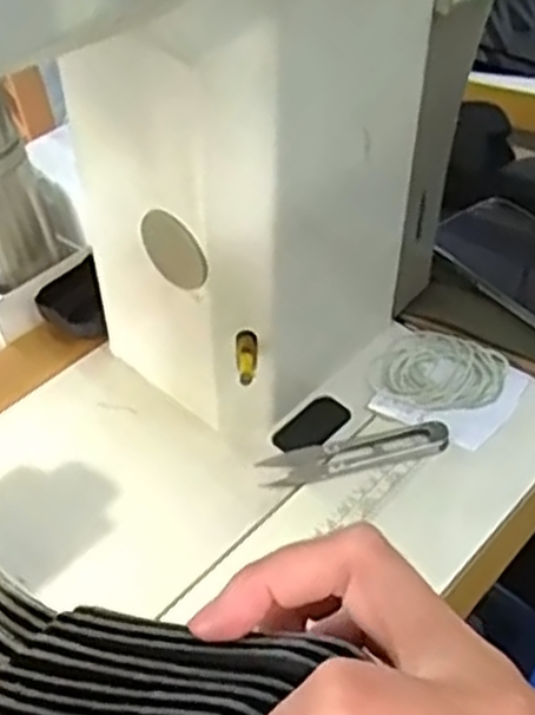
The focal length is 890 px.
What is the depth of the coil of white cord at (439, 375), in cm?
59.0
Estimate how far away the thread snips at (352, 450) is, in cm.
54.6
